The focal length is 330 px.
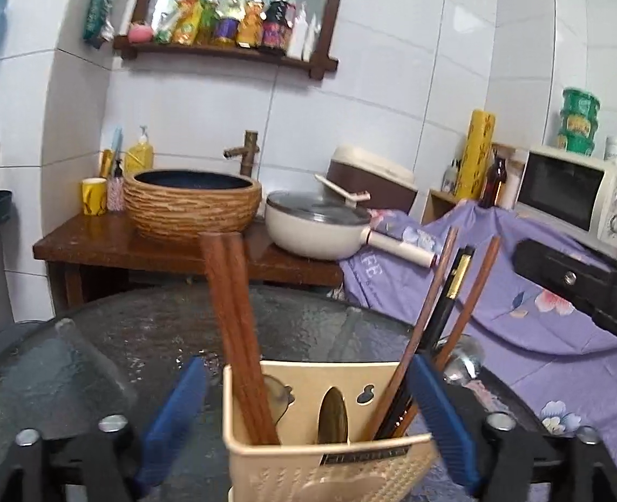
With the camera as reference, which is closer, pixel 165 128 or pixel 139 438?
pixel 139 438

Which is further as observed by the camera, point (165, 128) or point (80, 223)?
point (165, 128)

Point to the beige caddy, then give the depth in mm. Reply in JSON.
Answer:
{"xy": [326, 477], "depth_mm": 155}

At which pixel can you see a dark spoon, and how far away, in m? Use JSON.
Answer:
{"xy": [334, 418], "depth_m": 0.192}

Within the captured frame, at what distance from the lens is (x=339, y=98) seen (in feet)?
3.62

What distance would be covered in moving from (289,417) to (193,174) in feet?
3.11

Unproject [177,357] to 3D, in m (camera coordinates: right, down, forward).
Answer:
(-0.176, 0.141, 0.402)

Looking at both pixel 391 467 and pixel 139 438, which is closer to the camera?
pixel 139 438

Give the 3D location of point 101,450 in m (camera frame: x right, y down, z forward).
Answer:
(-0.052, 0.049, 0.060)

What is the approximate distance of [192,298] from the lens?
0.56 meters

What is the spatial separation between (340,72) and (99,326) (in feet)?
3.56

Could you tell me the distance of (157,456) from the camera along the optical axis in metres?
0.07

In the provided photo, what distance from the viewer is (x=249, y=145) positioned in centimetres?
100.7

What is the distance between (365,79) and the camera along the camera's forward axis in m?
1.09

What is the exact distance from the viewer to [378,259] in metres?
0.83

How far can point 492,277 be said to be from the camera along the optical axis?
81.8cm

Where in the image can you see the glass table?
[56,380]

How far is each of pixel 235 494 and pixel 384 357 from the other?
0.37 m

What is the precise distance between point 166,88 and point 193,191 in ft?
1.78

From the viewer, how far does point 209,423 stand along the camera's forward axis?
31.2cm
